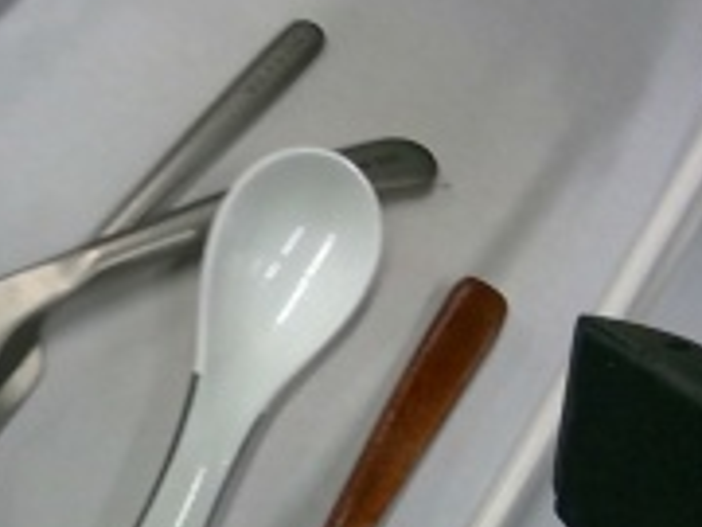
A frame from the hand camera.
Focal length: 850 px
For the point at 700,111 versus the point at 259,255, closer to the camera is the point at 259,255.
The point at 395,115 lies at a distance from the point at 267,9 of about 5.3 centimetres.
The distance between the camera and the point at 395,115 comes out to 26.4 centimetres.
